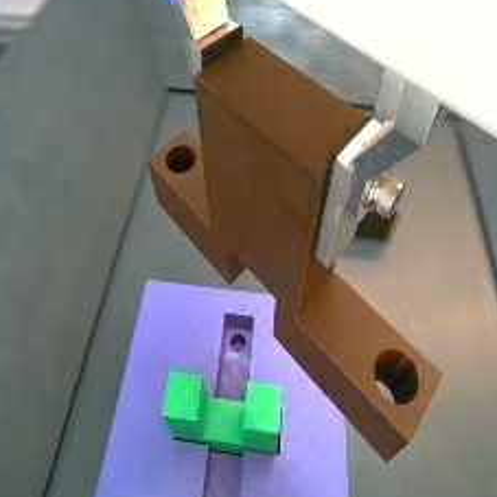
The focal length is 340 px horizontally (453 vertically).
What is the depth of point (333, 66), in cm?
62.6
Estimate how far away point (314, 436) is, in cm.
33.3
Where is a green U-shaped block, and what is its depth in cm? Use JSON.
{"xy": [217, 412], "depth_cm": 33.3}
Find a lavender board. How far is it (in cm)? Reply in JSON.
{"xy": [141, 419], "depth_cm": 34.0}
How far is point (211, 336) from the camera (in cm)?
37.9
